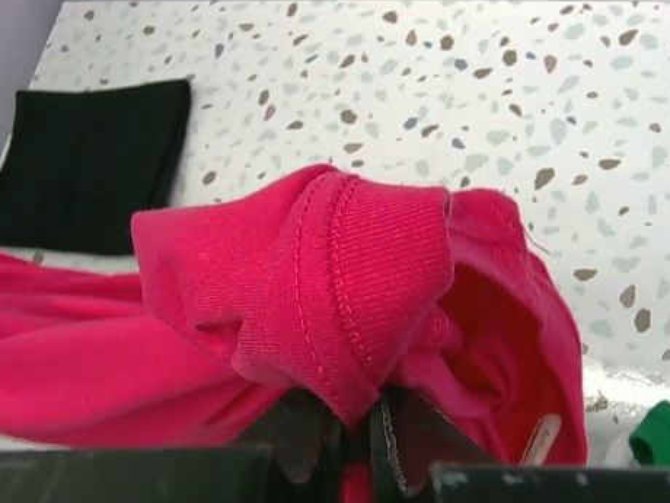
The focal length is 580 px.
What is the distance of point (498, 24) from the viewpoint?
1.971 ft

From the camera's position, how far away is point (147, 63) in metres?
0.757

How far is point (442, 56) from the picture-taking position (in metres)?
0.612

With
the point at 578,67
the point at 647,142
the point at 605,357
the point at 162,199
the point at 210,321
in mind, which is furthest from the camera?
the point at 162,199

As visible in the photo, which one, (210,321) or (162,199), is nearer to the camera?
(210,321)

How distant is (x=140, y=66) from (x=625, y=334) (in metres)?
0.652

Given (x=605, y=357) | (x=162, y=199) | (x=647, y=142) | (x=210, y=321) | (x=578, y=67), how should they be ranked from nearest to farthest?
(x=210, y=321), (x=605, y=357), (x=647, y=142), (x=578, y=67), (x=162, y=199)

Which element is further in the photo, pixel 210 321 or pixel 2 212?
pixel 2 212

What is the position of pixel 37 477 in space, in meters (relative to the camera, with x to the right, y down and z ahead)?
(-0.017, 0.013, 0.033)

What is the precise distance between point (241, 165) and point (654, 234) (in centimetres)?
42.7

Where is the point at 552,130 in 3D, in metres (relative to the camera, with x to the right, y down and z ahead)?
(0.208, -0.115, 0.544)

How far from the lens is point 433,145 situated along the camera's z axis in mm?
583

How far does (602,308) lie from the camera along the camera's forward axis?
1.572 ft

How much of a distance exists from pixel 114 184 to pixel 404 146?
13.66 inches

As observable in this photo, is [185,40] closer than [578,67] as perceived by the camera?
No

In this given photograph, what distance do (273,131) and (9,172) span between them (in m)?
0.364

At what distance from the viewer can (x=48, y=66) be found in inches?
32.35

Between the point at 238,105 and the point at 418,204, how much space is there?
2.021 feet

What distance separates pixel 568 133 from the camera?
53.8 centimetres

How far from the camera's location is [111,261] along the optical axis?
675mm

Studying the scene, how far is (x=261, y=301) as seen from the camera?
0.332 ft

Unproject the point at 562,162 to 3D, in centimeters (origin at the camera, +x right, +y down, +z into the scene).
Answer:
(21.4, -8.3, 53.1)

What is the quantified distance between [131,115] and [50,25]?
299mm
